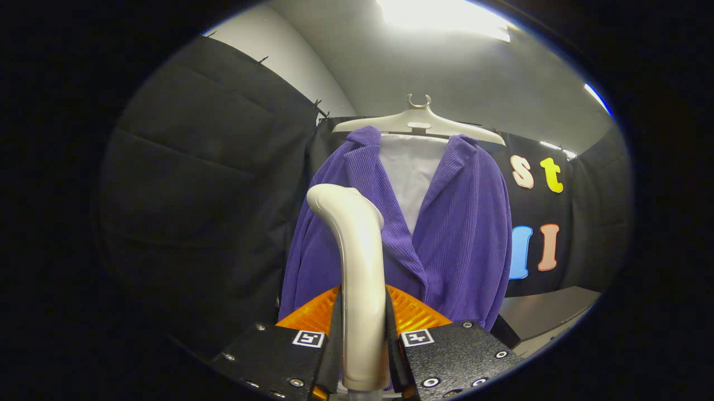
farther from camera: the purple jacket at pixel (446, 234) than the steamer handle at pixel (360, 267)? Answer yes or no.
yes

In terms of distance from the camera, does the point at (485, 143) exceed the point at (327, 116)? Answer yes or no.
no

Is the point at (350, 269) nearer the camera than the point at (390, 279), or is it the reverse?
the point at (350, 269)

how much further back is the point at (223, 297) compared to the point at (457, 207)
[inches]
roughly 10.6 inches

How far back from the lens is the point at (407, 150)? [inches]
roughly 12.1 inches

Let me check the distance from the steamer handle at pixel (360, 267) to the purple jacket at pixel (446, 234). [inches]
roughly 6.6 inches

